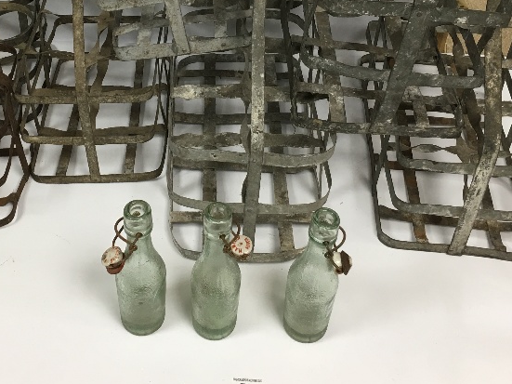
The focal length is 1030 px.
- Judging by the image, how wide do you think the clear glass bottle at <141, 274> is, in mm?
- ~56 mm
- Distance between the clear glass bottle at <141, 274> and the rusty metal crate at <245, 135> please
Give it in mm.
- ~217 mm
